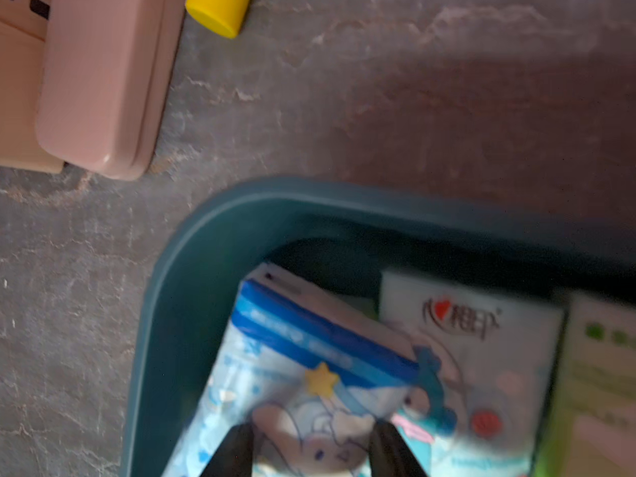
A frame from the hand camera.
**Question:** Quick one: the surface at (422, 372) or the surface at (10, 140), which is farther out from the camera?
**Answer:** the surface at (10, 140)

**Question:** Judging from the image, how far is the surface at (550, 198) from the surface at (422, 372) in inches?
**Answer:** 2.9 inches

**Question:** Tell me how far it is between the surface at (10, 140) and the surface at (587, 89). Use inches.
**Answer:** 10.7 inches

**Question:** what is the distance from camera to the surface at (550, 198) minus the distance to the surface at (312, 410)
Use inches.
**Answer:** 1.3 inches

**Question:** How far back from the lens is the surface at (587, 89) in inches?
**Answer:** 4.8 inches

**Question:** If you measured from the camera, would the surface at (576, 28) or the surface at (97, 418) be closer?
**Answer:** the surface at (576, 28)

